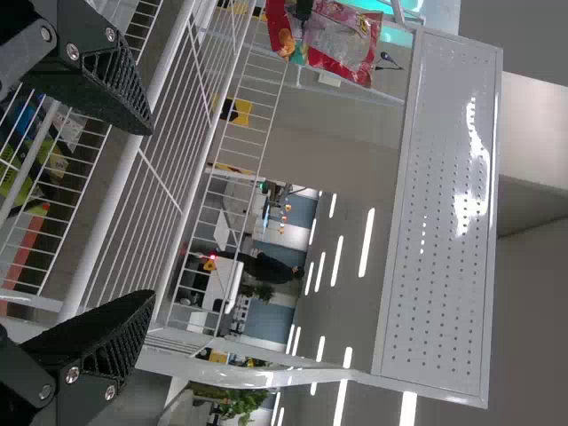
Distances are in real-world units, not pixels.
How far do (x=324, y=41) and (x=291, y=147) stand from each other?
138.9cm

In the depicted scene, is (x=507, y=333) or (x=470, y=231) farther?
(x=507, y=333)

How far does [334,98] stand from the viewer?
183.6cm

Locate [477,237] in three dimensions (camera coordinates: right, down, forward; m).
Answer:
(0.336, 0.047, 0.615)

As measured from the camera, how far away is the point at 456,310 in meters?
0.574

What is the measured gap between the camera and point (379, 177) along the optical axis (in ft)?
6.941

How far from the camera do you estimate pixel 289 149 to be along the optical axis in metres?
2.018

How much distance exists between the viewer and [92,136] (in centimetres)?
61.3

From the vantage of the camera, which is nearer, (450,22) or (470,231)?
(470,231)

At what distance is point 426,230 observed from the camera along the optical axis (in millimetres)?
606

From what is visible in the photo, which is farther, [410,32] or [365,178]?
[365,178]

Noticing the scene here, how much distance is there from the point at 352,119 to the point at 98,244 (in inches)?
65.48

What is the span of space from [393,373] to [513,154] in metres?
1.739

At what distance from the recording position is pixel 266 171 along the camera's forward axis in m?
2.395

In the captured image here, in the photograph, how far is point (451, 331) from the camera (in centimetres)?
56.3

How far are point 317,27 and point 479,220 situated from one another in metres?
0.449

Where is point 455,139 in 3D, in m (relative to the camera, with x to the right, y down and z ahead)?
(0.320, -0.136, 0.663)

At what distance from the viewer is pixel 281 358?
1.713 ft

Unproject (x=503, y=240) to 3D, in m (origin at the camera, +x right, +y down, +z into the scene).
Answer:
(1.549, 0.210, 2.493)

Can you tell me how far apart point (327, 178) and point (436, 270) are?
5.680ft

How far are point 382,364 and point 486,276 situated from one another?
0.790ft
